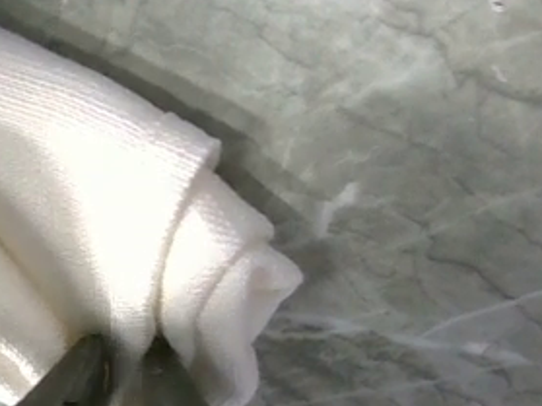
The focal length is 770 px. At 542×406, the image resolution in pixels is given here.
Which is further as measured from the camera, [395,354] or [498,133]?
[395,354]

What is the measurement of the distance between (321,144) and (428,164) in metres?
0.015

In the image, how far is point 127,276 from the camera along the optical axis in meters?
0.121

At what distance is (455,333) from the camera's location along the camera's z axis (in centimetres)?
12.2

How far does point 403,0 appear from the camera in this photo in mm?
100

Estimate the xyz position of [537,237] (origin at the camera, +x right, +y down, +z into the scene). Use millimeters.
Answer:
(35, 5, 109)

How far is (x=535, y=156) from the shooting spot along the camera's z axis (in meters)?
0.104

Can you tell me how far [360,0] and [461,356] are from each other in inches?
2.25

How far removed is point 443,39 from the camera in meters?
0.101

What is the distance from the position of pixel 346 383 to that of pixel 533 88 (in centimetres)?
6.1

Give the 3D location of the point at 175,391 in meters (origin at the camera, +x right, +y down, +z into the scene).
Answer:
(-0.014, 0.028, 0.110)

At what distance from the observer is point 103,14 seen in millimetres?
118

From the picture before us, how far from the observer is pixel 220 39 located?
4.42 inches

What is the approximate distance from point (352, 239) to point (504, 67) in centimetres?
3.4

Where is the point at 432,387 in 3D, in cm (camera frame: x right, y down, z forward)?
(2.6, 3.0, 12.9)

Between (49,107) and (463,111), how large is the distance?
5.9 centimetres

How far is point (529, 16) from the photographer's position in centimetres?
9.6

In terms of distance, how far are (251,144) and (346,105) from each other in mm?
17

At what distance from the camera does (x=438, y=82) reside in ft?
0.340

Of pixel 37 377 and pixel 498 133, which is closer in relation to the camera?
pixel 498 133
